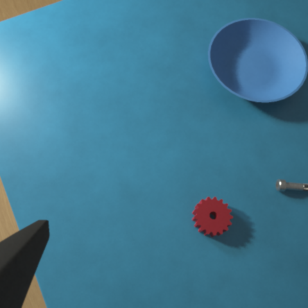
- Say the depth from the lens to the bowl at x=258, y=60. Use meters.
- about 0.511 m
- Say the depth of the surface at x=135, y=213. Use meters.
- about 0.426 m
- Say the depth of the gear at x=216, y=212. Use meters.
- about 0.416 m
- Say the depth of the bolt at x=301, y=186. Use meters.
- about 0.438 m
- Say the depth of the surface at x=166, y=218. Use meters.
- about 0.426 m
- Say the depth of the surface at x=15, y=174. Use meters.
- about 0.434 m
